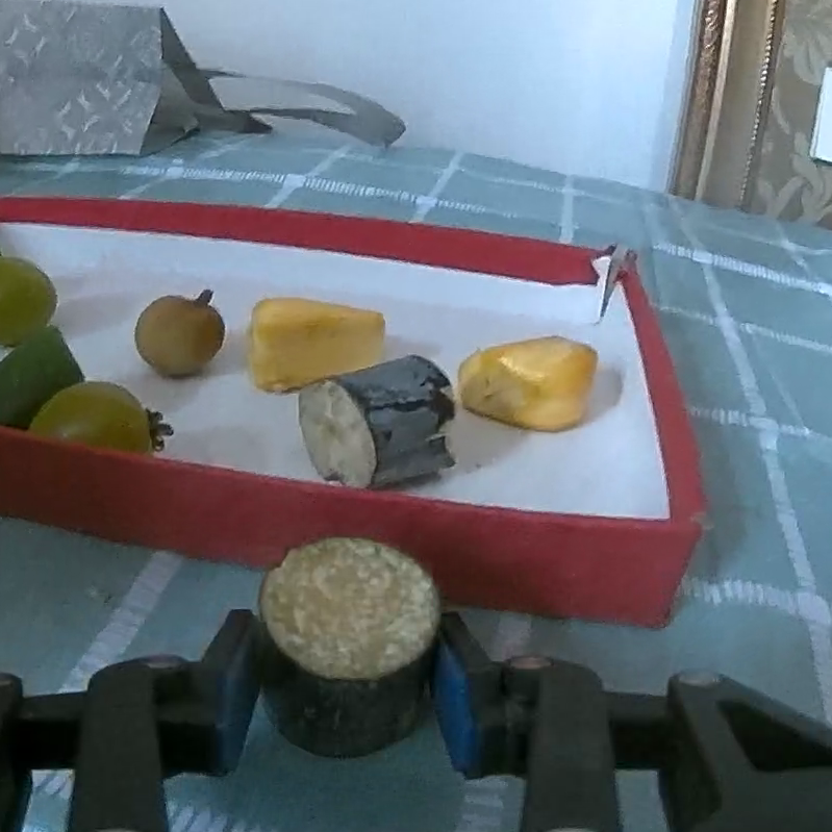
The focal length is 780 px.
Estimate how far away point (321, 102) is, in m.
0.602
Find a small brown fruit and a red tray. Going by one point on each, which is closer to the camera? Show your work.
Small brown fruit: pixel (178, 334), depth ≈ 26.3 cm
Red tray: pixel (618, 570), depth ≈ 17.2 cm
Comparison: 17.2 < 26.3
Closer: red tray
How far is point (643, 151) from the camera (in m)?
0.723
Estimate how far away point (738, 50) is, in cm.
56.2
